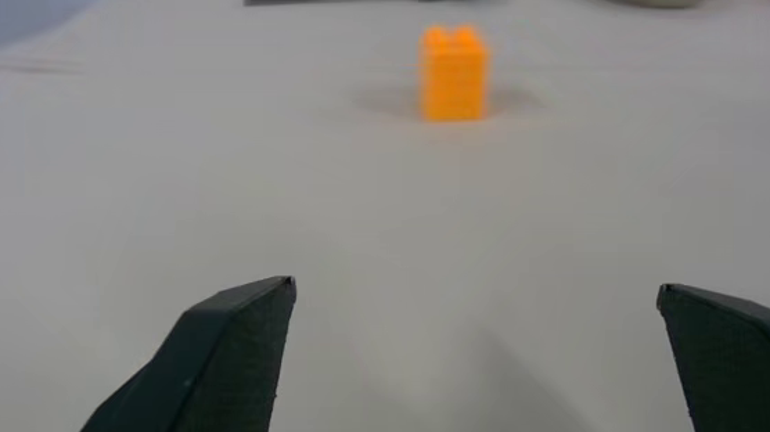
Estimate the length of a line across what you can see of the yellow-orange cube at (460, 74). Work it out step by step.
True span: about 3.5 cm
Opposite edges: (420, 74), (486, 74)
Span in pixels = 486 - 420 = 66 px
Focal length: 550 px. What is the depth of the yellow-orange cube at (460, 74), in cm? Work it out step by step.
Depth = focal length * true span / span in pixels = 550 * 3.5 / 66 = 29.2 cm
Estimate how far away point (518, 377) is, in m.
0.149
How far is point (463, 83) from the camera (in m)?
0.287
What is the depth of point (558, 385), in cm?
14.6
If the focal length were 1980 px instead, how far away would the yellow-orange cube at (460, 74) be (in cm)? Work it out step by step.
Depth = focal length * true span / span in pixels = 1980 * 3.5 / 66 = 105.0 cm
